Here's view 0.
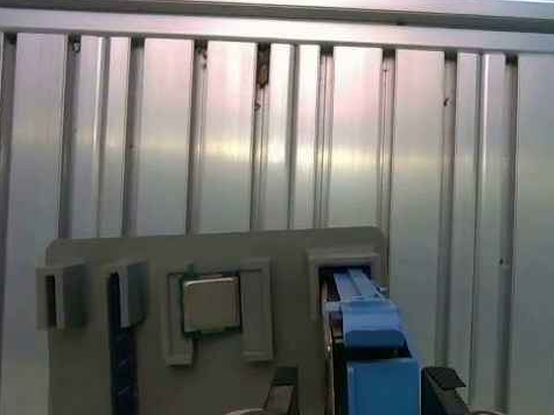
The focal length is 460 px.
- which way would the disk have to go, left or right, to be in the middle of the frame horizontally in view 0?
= left
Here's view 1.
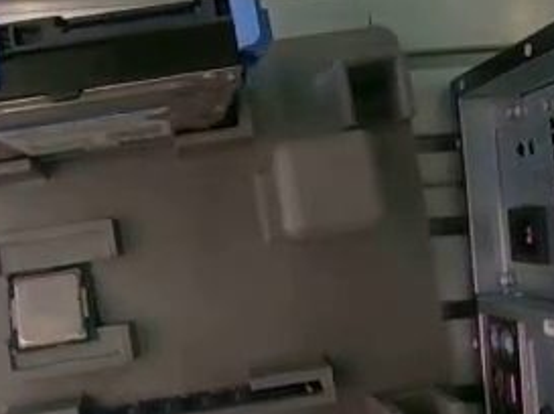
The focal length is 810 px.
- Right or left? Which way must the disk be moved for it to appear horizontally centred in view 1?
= right
